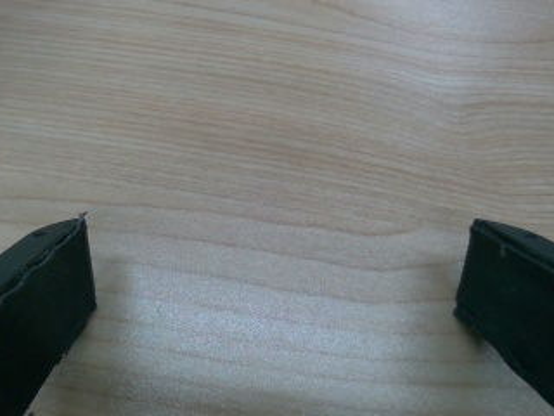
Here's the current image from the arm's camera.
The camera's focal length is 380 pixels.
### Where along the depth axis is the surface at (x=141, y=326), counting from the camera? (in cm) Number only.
8.8

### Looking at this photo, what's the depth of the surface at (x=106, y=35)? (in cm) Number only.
13.3

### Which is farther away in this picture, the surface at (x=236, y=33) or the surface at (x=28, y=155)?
surface at (x=236, y=33)

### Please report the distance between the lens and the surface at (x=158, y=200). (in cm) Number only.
10.4

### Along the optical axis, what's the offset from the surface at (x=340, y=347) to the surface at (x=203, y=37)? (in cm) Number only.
4.5

